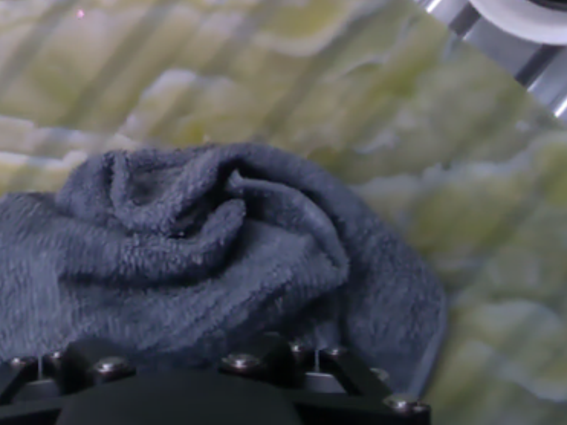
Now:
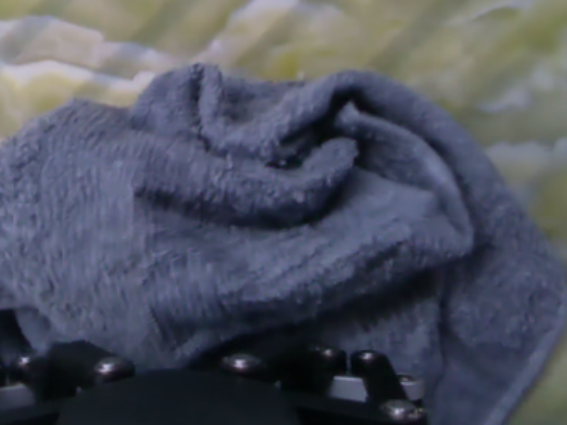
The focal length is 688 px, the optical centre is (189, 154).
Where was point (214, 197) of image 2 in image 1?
[127, 271]
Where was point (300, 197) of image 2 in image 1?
[199, 260]
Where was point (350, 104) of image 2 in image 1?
[236, 172]
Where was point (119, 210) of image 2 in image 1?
[48, 293]
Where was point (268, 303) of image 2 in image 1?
[181, 351]
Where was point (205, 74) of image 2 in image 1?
[115, 160]
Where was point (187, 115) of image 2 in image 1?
[102, 199]
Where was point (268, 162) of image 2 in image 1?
[168, 235]
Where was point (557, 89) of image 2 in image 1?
[420, 127]
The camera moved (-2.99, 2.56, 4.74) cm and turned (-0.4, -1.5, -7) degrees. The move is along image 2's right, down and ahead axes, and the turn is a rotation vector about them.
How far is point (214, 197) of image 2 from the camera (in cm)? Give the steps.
Match in image 1: (127, 271)
Lens distortion: small
With the camera's turn undone = (127, 271) rotated by (0.4, 1.5, 7) degrees = (132, 259)
Shift in x = 132 − 214 = -82 px
Pixels from centre = 132 − 189 = -57 px
Depth = (focal length × move right − pixels from centre × move ahead) / shift = (688 × (-2.99) − (-57) × 4.74) / (-82) = (-2057.12 − (-270.18)) / (-82) = -1786.94 / (-82) = 21.8 cm
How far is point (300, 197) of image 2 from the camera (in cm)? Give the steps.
Match in image 1: (199, 260)
Lens distortion: small
With the camera's turn undone = (199, 260) rotated by (0.4, 1.5, 7) degrees = (204, 257)
Shift in x = 204 − 300 = -96 px
Pixels from centre = 204 − 189 = 15 px
Depth = (focal length × move right − pixels from centre × move ahead) / shift = (688 × (-2.99) − 15 × 4.74) / (-96) = (-2057.12 − 71.1) / (-96) = -2128.22 / (-96) = 22.2 cm
